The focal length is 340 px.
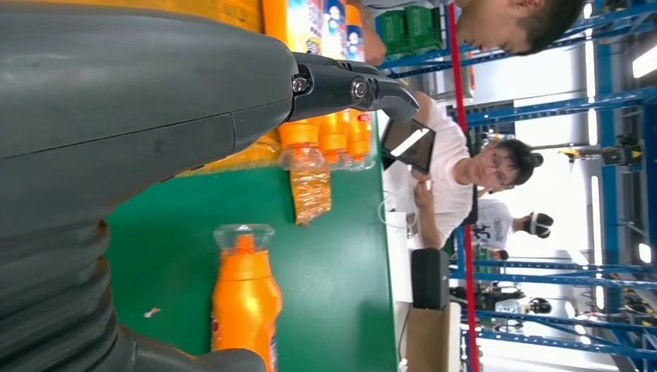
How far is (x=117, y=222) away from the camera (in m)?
0.289

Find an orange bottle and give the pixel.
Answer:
(245, 301)
